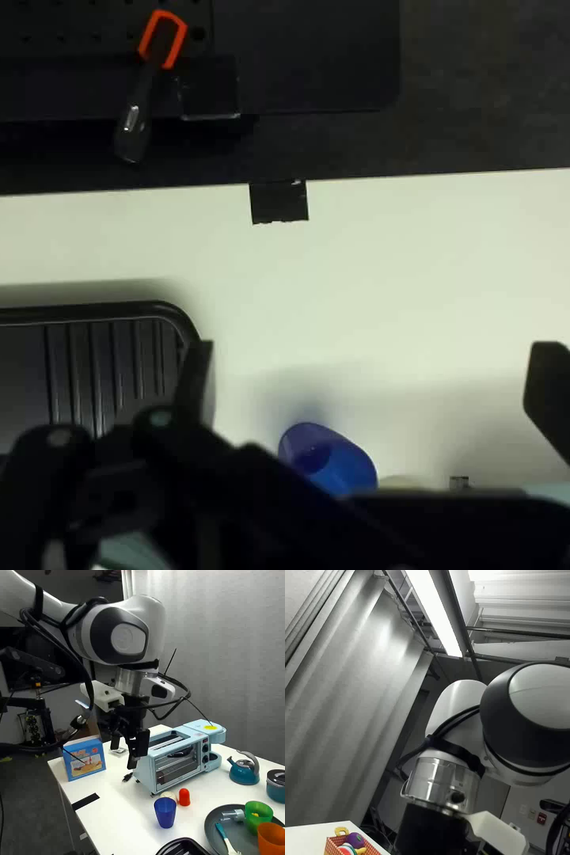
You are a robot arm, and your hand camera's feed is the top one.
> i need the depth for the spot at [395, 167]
Roughly 1.214 m from the viewpoint.
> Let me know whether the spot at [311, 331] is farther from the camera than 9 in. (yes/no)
Yes
